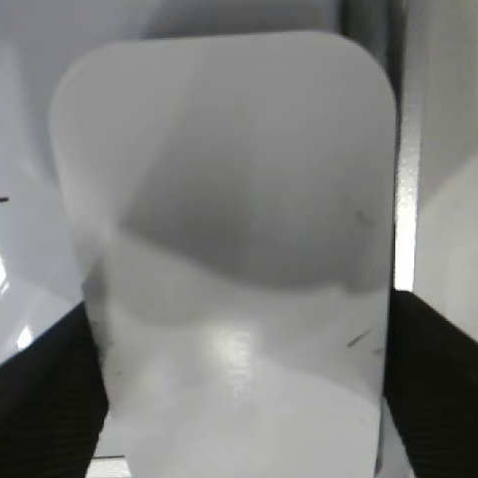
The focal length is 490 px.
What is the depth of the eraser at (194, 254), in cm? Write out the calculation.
True size ≈ 6.0 cm
Edge pixels: (83, 254), (389, 254)
Size in pixels = 389 - 83 = 306 px
Depth = focal length × true size / size in pixels = 490 × 6.0 / 306 = 9.6 cm
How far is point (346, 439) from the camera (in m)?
0.12
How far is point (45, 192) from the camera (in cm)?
12.5
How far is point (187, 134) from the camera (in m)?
0.09
